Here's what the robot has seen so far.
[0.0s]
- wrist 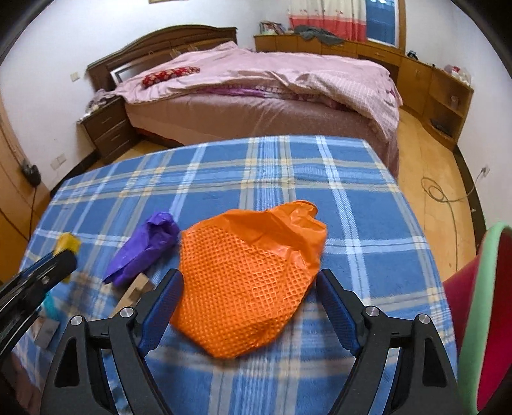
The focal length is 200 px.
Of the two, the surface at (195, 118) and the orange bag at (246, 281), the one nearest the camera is the orange bag at (246, 281).
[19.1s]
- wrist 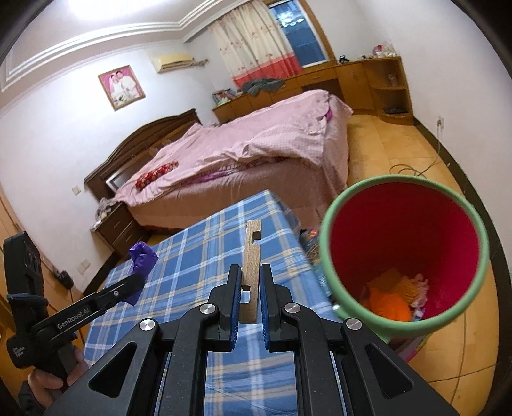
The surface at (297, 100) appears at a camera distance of 61.9 in.
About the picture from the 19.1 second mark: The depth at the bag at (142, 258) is 7.4 in.
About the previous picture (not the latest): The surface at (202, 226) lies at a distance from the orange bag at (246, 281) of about 1.9 in.
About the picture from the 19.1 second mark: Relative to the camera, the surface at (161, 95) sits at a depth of 93.4 in.
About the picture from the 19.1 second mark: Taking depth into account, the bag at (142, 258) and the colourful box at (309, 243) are 20.4 in apart.
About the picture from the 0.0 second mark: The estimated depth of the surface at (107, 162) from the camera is 53.7 in.
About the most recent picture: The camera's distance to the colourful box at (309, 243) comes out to 24.0 in.
